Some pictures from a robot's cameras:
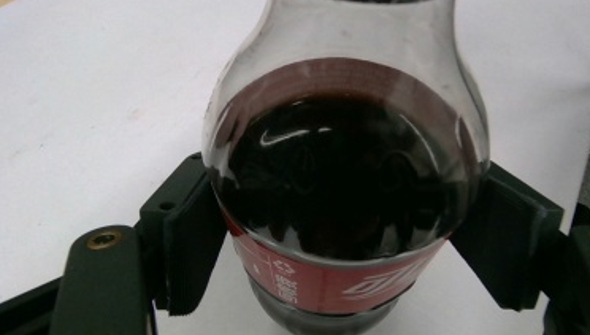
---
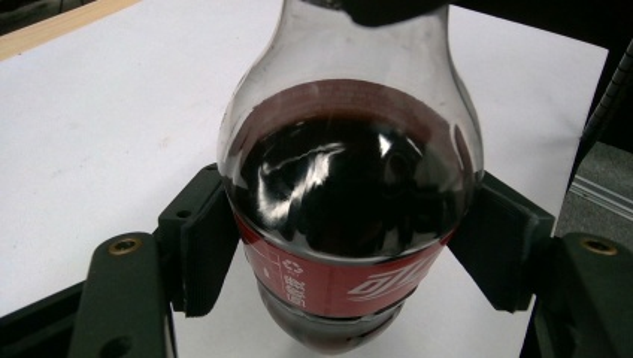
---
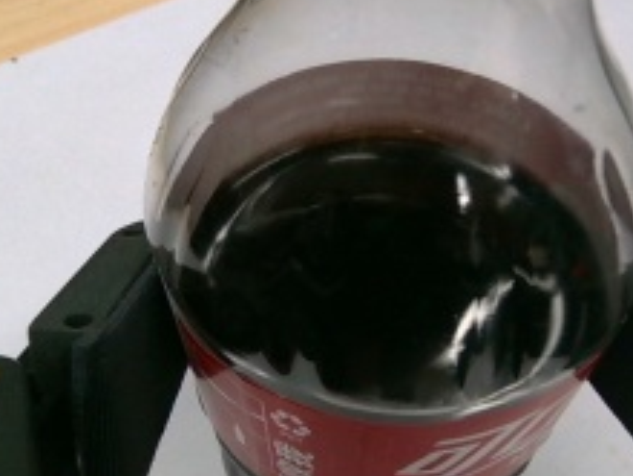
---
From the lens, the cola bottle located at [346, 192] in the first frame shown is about 6 cm away.
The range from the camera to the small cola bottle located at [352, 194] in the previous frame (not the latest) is 6 cm.
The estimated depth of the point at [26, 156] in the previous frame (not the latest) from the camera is 25 cm.
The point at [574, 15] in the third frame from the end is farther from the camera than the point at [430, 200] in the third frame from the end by 24 cm.
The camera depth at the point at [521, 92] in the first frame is 25 cm.
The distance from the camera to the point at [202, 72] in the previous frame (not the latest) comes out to 32 cm.
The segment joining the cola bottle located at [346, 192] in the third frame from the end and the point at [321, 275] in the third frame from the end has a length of 2 cm.
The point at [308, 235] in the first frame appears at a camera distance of 7 cm.
